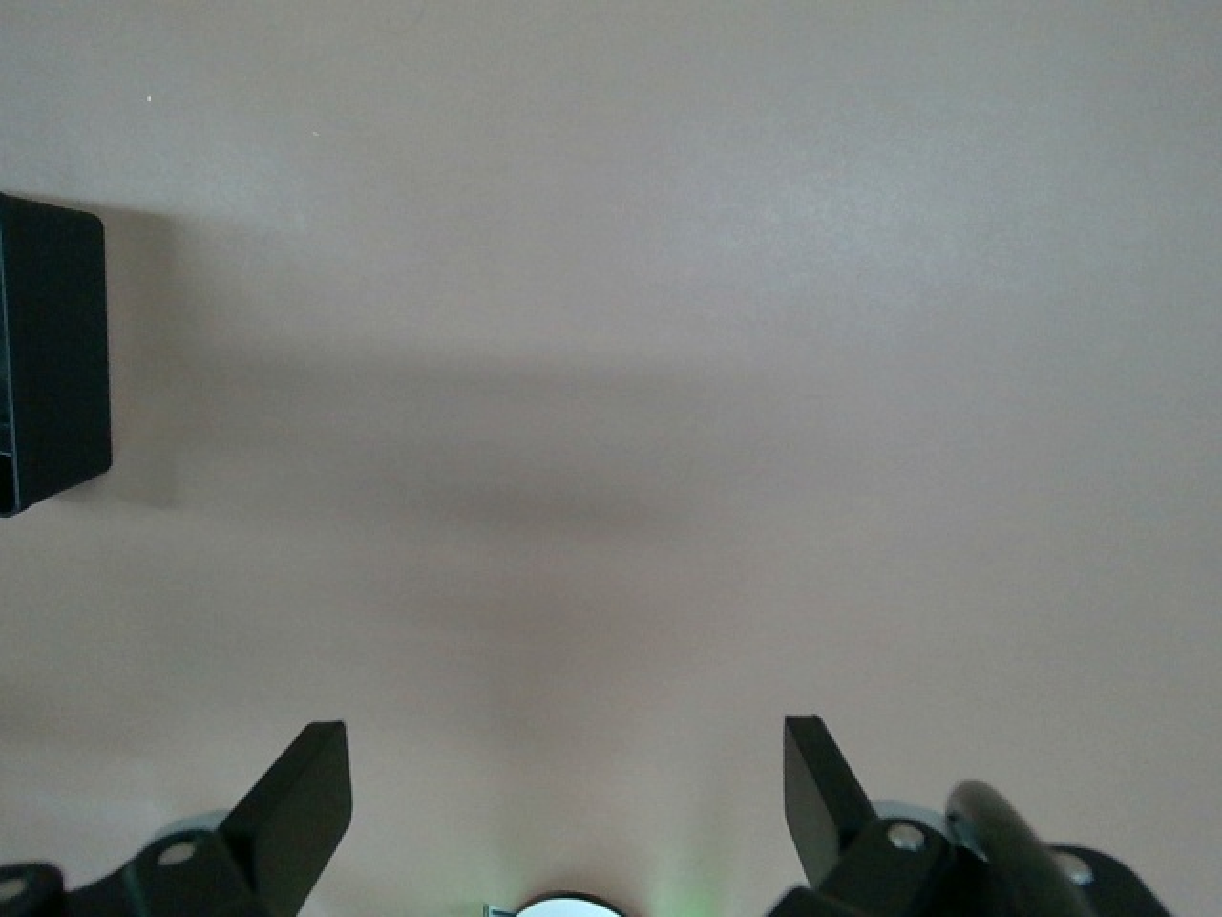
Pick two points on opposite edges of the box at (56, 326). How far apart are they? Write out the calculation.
True span ≈ 22.2 cm
Endpoints: (56, 207), (56, 493)
Span in pixels = 493 - 207 = 286 px
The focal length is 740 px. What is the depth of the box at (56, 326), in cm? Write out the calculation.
Depth = focal length × true span / span in pixels = 740 × 22.2 / 286 = 57.4 cm
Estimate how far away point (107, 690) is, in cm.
71.4
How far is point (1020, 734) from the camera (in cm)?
60.1
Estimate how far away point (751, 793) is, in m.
0.646
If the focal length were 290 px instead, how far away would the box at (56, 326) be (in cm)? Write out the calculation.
Depth = focal length × true span / span in pixels = 290 × 22.2 / 286 = 22.5 cm
